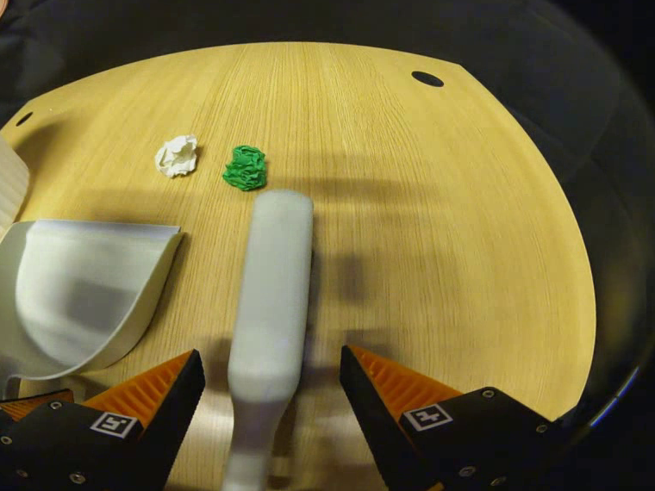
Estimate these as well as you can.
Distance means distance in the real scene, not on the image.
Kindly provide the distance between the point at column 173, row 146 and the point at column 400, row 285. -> 22.4 cm.
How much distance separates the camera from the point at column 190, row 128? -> 25.8 cm.
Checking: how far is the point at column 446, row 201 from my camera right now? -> 23.7 cm.
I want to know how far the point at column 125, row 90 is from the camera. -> 30.6 cm.
